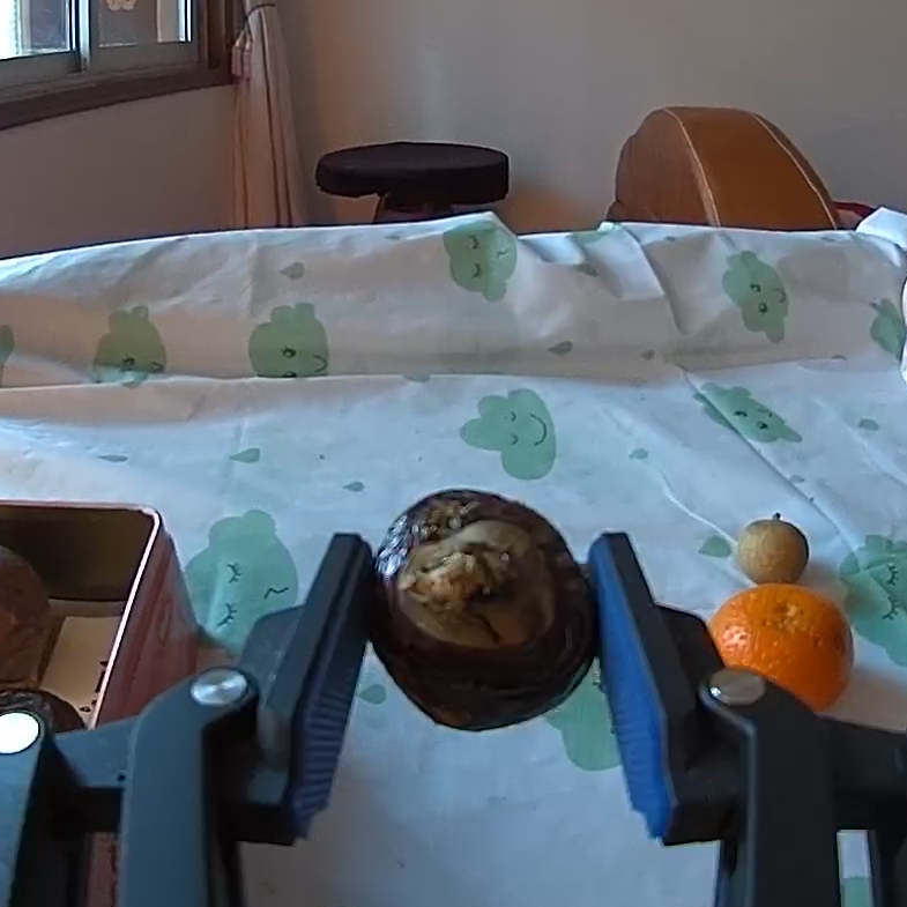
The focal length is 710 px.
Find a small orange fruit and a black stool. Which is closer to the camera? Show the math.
Small orange fruit: pixel (790, 634), depth ≈ 17.4 cm
Black stool: pixel (418, 180), depth ≈ 198.9 cm
Compare the depths: 17.4 < 198.9
Answer: small orange fruit
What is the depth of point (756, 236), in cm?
46.1
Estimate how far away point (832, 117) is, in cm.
221.9
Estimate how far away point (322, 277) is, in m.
0.39
